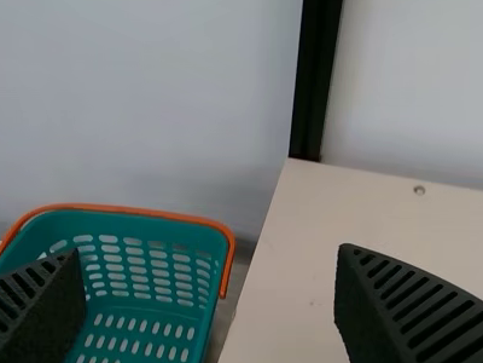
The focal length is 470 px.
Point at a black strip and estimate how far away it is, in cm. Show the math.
Location: (306, 108)
Endpoints: (297, 61), (332, 65)
Size in pixels = sqrt((332 - 297)^2 + (65 - 61)^2) = 35 px
True size: about 3.9 cm
Distance = focal length * true size / size in pixels = 470 * 3.9 / 35 = 52.4 cm
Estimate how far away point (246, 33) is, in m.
0.561
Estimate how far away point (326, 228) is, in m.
0.533
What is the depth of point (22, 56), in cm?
66.8
